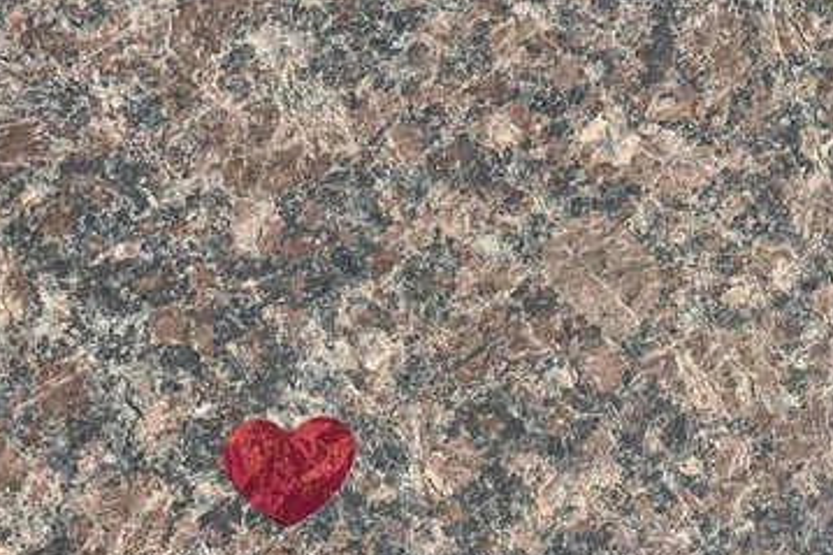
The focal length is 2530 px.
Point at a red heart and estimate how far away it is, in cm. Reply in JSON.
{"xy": [288, 465], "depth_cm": 51.1}
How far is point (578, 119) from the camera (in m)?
0.534
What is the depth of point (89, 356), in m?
0.513
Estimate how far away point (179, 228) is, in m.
0.520
